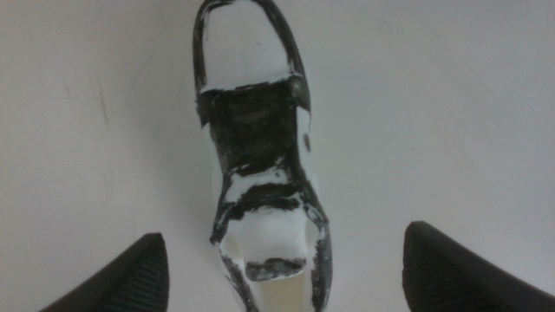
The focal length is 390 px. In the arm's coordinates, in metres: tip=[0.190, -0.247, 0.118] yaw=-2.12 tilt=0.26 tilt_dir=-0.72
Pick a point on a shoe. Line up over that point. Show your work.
Shoe: pixel (270, 239)
Spot straight below the gripper: (288, 226)
Offset right in the picture ≈ -0.007 m
Offset up in the picture ≈ -0.004 m
Picture right, in the arm's axes = (cos(yaw), sin(yaw)) = (cos(-2.12), sin(-2.12)) = (-0.522, -0.853)
Picture up, in the arm's axes = (-sin(yaw), cos(yaw)) = (0.853, -0.522)
Move = offset right × picture right + offset up × picture up = -0.007 × (-0.522, -0.853) + (-0.004) × (0.853, -0.522) = (0.000, 0.008) m
Target = tip + move = (0.190, -0.247) + (0.000, 0.008) = (0.190, -0.239) m
Distance to move = √(0.000² + 0.008²) = 0.008 m
Lined up already (within 0.02 m)? 0.008 < 0.02, so yes
